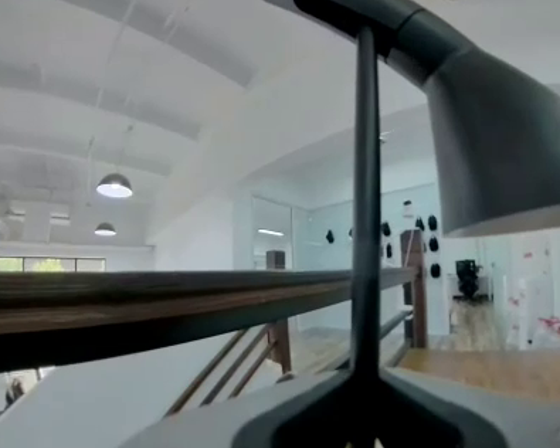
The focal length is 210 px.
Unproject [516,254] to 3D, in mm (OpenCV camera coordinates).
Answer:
(2543, 215, 1400)

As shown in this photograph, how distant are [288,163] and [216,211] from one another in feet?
5.96

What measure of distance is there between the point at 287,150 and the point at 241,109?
1.58 m

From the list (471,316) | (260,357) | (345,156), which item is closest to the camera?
(260,357)

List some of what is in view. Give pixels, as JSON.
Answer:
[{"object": "thin upright lamp stem", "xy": [367, 258]}]

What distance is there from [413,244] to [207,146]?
150.62 inches

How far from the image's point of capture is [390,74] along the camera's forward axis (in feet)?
5.29

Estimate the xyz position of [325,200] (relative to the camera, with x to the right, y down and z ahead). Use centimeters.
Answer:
(91.2, -50.1, 442.0)

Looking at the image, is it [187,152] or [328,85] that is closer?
[328,85]

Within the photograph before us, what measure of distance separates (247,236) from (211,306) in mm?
3379

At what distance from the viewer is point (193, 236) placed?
4382mm

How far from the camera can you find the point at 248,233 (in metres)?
3.61

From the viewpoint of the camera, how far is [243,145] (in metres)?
3.03

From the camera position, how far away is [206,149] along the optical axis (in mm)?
4001

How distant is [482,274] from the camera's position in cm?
345.7

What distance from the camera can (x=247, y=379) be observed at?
174.3cm

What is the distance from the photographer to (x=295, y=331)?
388.8 centimetres

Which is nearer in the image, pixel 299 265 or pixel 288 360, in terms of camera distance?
pixel 288 360
